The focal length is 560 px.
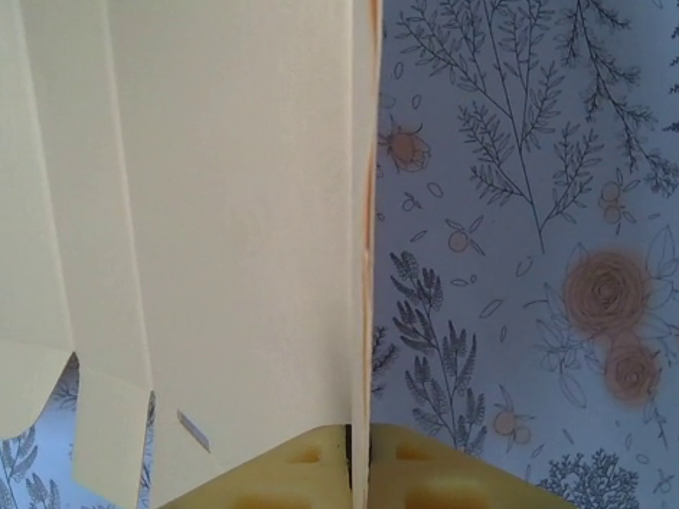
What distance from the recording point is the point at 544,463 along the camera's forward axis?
0.888 feet

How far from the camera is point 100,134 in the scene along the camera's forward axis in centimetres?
15.6

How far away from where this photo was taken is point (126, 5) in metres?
0.139

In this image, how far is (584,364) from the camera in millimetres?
268

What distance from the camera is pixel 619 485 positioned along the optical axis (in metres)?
0.276

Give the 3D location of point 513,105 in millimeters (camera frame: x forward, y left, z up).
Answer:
(252, -79, 67)

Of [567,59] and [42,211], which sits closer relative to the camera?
[42,211]

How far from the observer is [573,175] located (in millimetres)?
258

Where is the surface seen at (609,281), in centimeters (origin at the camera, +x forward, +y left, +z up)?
(26.5, -12.9, -1.3)

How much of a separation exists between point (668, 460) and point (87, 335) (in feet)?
0.902

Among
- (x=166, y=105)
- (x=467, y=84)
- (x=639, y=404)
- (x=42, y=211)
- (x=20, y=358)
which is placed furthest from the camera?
(x=639, y=404)

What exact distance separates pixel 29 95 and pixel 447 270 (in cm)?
17.6

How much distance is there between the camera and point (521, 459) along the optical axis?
26.9 cm

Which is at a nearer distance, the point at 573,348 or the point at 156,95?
the point at 156,95

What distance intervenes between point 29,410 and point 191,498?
166 millimetres

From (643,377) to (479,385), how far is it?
0.276ft

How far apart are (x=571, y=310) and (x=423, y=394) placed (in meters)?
0.081

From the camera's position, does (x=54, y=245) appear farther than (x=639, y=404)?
No

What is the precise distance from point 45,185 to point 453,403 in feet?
0.629

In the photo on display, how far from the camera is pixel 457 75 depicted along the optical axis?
24.8cm

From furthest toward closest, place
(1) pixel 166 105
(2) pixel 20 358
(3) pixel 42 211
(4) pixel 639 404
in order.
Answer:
(4) pixel 639 404, (2) pixel 20 358, (3) pixel 42 211, (1) pixel 166 105

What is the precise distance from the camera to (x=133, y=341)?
0.573 feet

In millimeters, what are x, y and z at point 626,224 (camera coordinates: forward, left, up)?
(264, -137, 14)
